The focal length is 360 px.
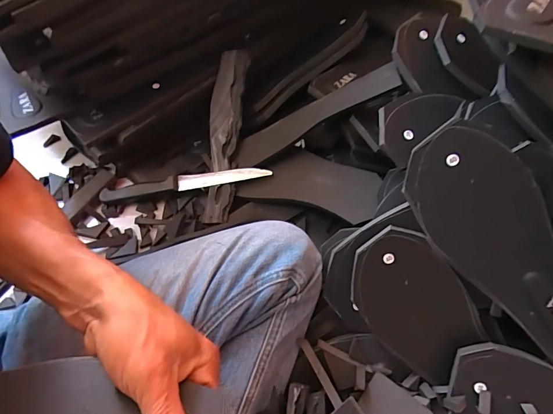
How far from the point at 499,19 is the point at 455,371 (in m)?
0.329

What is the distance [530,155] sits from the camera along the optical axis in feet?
1.081

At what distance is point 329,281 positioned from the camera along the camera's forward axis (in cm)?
40.0

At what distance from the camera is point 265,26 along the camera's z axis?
0.590 m

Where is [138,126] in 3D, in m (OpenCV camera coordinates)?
(-0.198, -0.116, 0.521)

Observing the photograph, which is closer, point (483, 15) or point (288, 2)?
point (483, 15)

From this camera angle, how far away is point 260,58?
1.845ft

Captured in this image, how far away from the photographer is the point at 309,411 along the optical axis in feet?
1.177

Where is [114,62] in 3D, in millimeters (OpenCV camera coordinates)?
(-211, -189, 474)

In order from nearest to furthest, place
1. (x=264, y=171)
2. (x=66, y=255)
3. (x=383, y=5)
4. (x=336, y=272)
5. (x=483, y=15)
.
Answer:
(x=66, y=255)
(x=483, y=15)
(x=336, y=272)
(x=264, y=171)
(x=383, y=5)

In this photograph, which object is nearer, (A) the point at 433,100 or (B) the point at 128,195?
(A) the point at 433,100

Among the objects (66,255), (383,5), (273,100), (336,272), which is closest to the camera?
(66,255)

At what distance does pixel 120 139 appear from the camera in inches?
20.18

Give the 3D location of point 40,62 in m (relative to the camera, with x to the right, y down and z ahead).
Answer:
(-0.283, -0.173, 0.434)

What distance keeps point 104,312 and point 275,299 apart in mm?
166

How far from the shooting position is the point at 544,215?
32.3 cm

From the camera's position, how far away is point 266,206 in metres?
0.513

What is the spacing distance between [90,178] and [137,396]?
1.507 ft

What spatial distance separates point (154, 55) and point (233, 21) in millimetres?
138

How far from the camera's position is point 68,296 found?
0.249 metres

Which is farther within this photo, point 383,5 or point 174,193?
point 383,5

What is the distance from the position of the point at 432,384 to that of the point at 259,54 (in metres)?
0.491

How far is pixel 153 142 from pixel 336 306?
36.2cm
